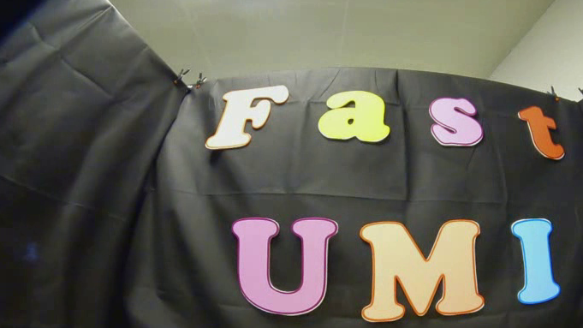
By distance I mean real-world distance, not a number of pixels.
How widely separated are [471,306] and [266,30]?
2473mm

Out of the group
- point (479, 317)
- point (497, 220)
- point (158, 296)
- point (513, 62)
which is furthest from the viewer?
point (513, 62)

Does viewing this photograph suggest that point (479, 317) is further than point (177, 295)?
No

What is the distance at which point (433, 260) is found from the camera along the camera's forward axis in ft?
1.997

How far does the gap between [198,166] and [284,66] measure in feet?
6.229

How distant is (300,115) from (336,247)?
56.0 cm

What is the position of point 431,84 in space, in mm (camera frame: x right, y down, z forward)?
(535, -399, 975)

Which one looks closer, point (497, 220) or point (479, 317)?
point (479, 317)

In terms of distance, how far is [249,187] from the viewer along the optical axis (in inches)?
34.31

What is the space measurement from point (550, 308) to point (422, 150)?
731 millimetres

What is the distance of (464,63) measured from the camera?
2.077 meters

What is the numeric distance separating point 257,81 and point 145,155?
588 mm

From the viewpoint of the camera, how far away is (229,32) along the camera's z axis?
2.132 metres

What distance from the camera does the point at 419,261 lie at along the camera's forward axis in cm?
61.8

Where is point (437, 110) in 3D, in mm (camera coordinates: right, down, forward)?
(515, -252, 890)

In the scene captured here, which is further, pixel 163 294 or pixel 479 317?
pixel 163 294

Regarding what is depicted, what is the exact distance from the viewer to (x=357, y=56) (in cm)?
229.5

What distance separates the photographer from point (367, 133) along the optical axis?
0.891 m

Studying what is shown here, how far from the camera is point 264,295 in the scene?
67.9cm

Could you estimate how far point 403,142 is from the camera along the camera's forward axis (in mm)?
833

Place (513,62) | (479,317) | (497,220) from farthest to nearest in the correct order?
(513,62) > (497,220) > (479,317)

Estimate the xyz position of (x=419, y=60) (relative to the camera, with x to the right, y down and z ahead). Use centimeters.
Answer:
(110.0, -116.5, 219.6)

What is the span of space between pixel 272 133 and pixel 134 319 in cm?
87.5
